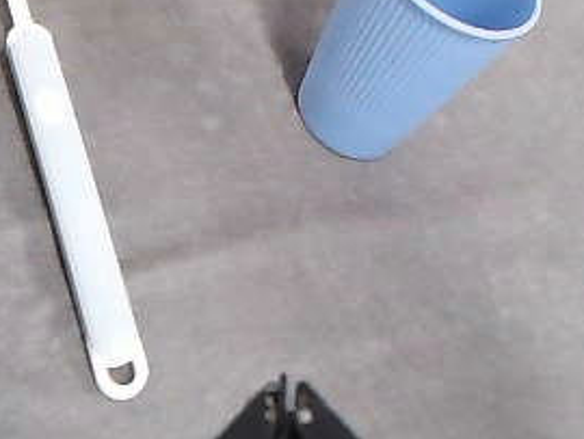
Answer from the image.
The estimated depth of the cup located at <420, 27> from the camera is 39.6 cm.
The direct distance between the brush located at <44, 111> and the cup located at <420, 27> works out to 15.5 cm.
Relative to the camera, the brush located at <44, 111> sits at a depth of 39.5 cm.
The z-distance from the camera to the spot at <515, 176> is 52.6 cm.
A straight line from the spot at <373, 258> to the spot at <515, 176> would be 11.8 cm long.
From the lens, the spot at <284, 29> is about 51.5 cm away.
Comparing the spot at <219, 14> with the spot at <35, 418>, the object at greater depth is the spot at <219, 14>.
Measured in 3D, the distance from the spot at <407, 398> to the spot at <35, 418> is 15.7 cm.
